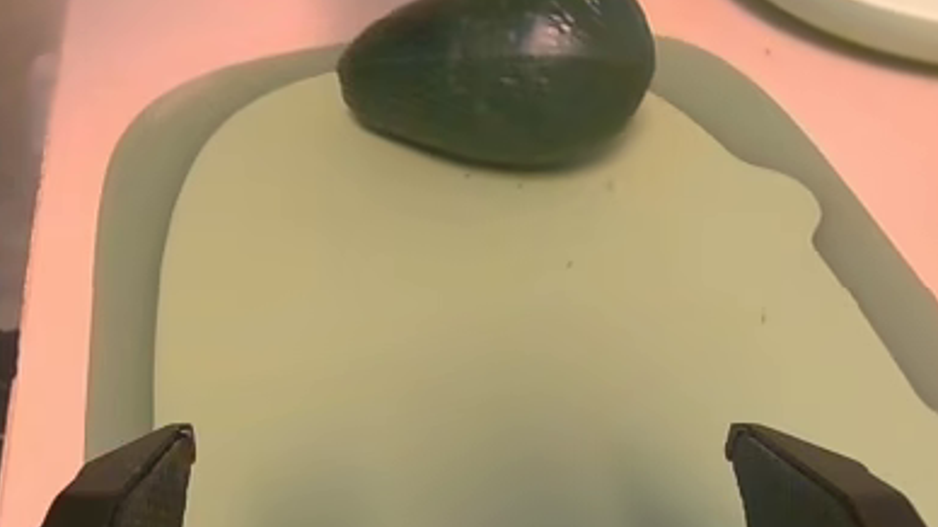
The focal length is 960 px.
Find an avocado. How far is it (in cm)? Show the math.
Position in the image: (520, 64)
Edge pixels: (339, 64), (653, 64)
Apparent size = 653 - 339 = 314 px
Physical size ~ 9.9 cm
Distance = focal length * physical size / apparent size = 960 * 9.9 / 314 = 30.3 cm
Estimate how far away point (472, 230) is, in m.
0.29
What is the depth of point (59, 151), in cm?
32.1
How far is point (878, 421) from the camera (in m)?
0.23
